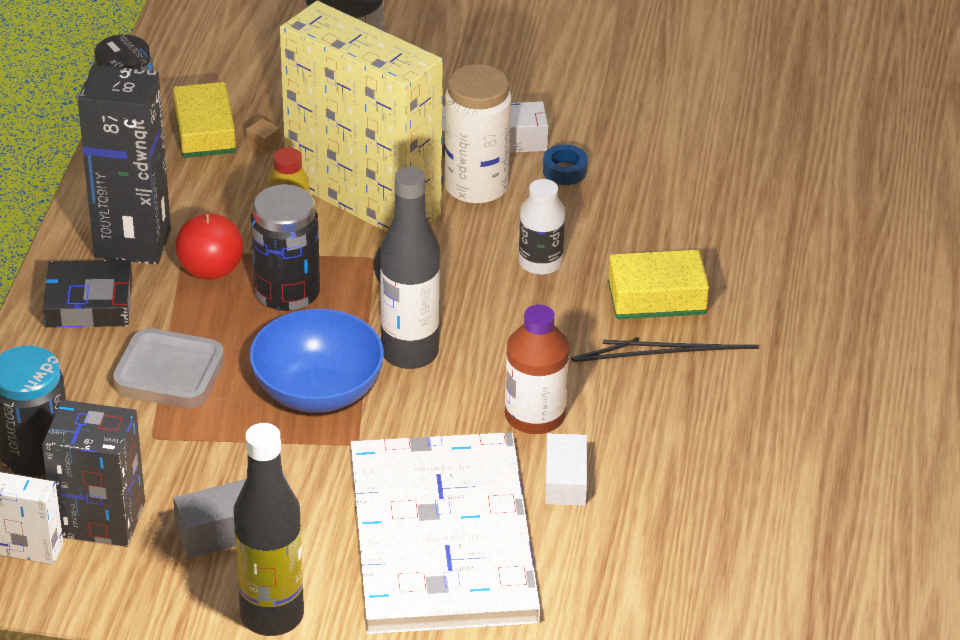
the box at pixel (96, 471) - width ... 0.09 meters
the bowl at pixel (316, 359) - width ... 0.13 meters
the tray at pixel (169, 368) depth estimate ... 2.69 meters
